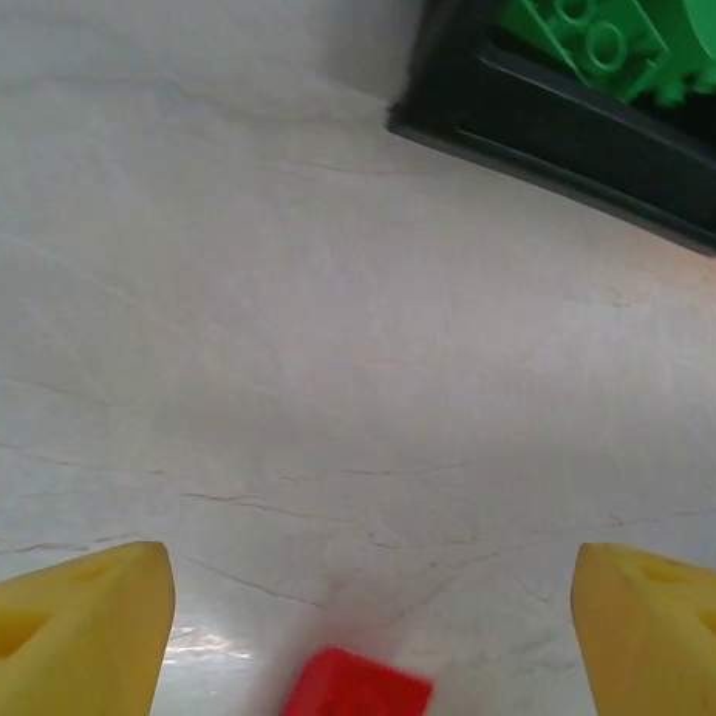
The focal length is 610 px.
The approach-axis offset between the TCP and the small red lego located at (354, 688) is 47 mm.
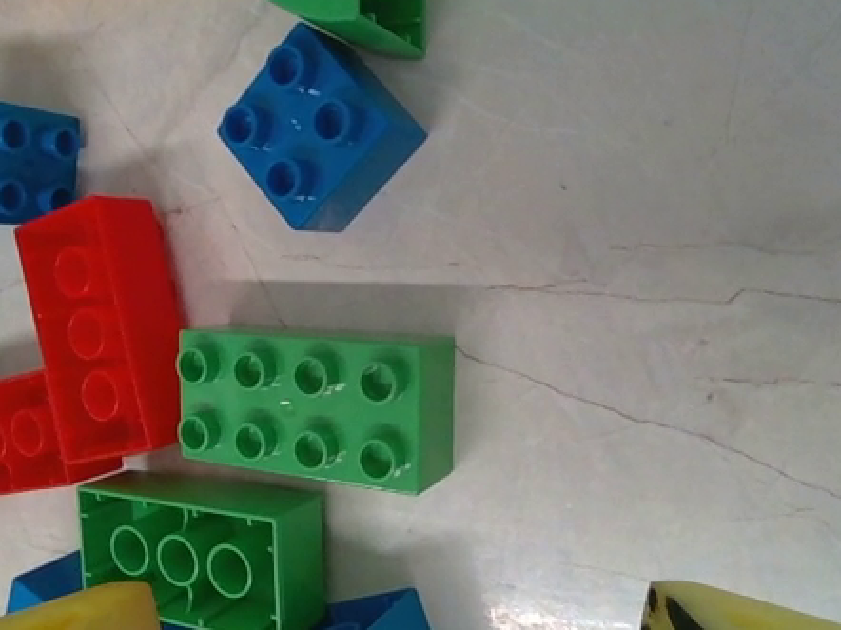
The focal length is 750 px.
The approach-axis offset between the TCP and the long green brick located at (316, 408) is 72 mm.
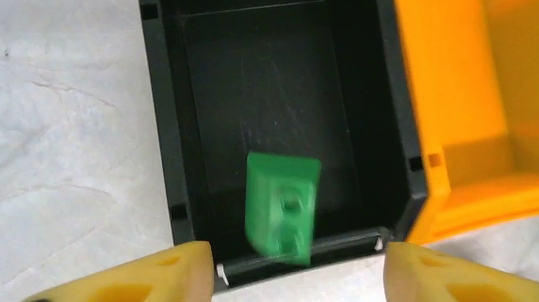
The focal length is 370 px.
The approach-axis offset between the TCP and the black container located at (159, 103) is 80 mm.
